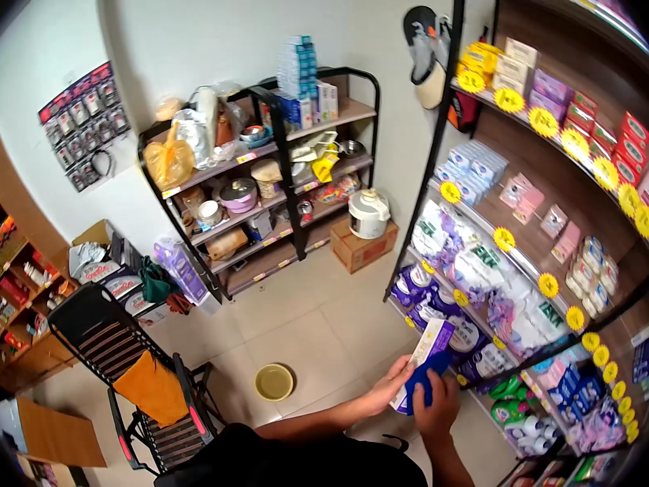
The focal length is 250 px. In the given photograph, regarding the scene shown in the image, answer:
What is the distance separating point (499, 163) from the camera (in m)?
0.779

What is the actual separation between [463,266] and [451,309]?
0.467m

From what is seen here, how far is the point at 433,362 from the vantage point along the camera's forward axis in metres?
0.401

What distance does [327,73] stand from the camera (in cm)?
144.0

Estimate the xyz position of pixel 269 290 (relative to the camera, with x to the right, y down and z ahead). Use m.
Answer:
(-0.432, 0.367, 1.907)

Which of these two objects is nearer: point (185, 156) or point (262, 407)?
point (185, 156)

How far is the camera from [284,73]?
1095mm

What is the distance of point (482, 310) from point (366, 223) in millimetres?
936

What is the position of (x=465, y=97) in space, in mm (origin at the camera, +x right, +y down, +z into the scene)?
(620, -635, 820)

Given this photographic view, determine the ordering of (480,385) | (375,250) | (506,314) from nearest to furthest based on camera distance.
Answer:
(506,314)
(480,385)
(375,250)

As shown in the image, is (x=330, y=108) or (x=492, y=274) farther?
(x=330, y=108)

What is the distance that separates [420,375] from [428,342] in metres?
0.069

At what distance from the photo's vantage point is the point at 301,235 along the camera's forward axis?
181.6 cm

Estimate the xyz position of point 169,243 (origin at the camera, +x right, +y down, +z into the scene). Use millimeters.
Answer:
(-921, 5, 1274)

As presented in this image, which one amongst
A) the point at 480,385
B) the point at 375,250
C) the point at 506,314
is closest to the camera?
the point at 506,314

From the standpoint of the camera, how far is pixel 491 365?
1.152 m

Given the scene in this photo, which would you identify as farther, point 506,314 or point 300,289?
point 300,289

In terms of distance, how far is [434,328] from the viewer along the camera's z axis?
0.435 meters

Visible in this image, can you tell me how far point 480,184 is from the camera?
0.789 meters

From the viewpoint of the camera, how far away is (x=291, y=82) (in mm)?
1059

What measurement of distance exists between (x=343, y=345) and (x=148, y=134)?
5.900 ft

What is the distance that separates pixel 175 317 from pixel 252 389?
90.4 cm

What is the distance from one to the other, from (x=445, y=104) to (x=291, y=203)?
1100 millimetres
